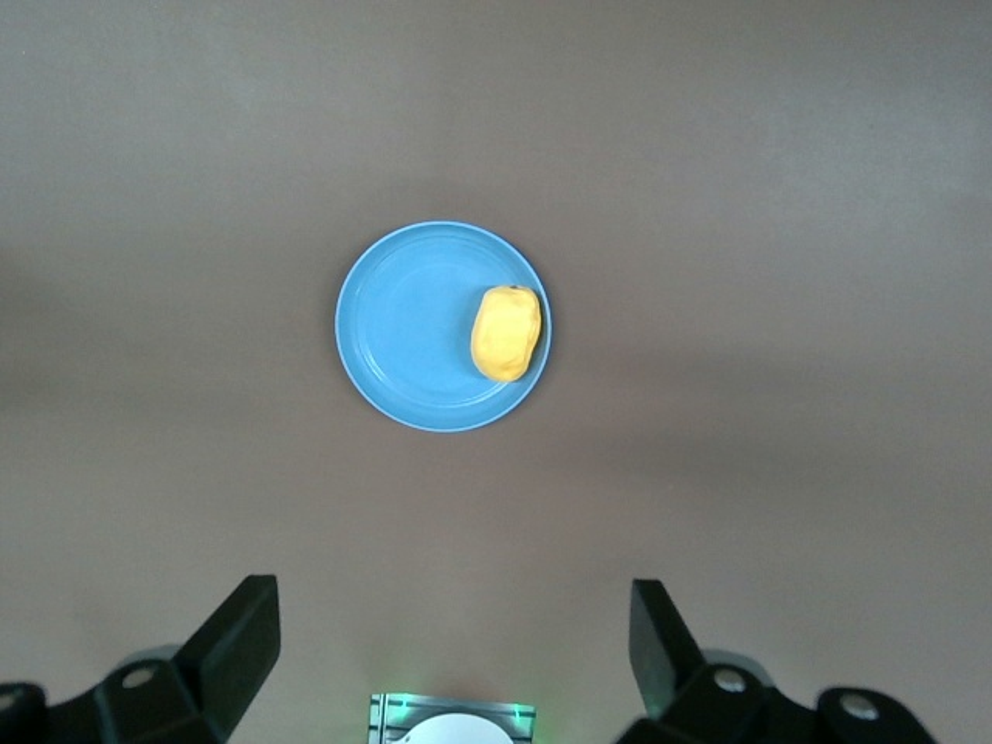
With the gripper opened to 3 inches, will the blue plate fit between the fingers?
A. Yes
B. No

B

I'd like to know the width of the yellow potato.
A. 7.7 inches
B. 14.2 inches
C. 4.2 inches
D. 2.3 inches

D

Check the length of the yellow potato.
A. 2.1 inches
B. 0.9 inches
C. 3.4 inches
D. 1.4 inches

C

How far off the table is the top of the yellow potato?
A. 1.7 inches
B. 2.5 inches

A

